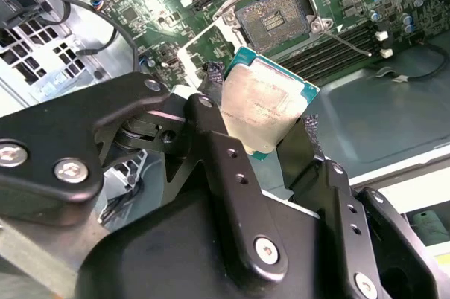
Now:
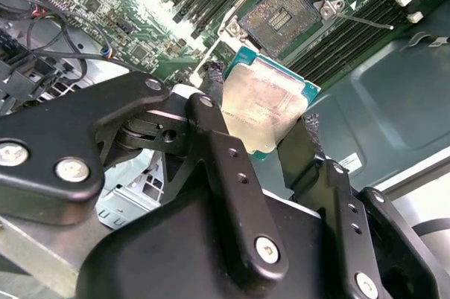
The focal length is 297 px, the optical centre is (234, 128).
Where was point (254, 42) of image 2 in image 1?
[244, 36]
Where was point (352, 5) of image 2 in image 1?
[338, 27]
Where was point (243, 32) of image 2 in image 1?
[237, 23]
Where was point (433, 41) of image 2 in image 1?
[397, 77]
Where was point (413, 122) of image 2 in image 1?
[367, 140]
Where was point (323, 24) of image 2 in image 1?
[310, 36]
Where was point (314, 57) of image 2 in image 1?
[294, 65]
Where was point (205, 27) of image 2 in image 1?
[202, 7]
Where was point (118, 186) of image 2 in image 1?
hidden
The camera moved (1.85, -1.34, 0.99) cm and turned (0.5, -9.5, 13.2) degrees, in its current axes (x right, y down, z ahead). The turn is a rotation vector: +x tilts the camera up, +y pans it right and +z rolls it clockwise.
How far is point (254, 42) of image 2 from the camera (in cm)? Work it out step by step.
In image 1: (244, 36)
Lens distortion: small
With the camera's turn undone = (244, 36) rotated by (-0.5, 9.5, -13.2) degrees = (272, 32)
Disparity in x = 272 - 254 = 18 px
Pixels from centre = 272 - 234 = 38 px
Depth = (focal length × move right - pixels from centre × move ahead) / disparity = (297 × 1.85 - 38 × 0.99) / 18 = (549.45 - 37.62) / 18 = 511.83 / 18 = 28.4 cm
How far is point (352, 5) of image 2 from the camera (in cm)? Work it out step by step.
In image 1: (338, 27)
Lens distortion: small
With the camera's turn undone = (338, 27) rotated by (-0.5, 9.5, -13.2) degrees = (368, -5)
Disparity in x = 368 - 352 = 16 px
Pixels from centre = 368 - 234 = 134 px
Depth = (focal length × move right - pixels from centre × move ahead) / disparity = (297 × 1.85 - 134 × 0.99) / 16 = (549.45 - 132.66) / 16 = 416.79 / 16 = 26.0 cm
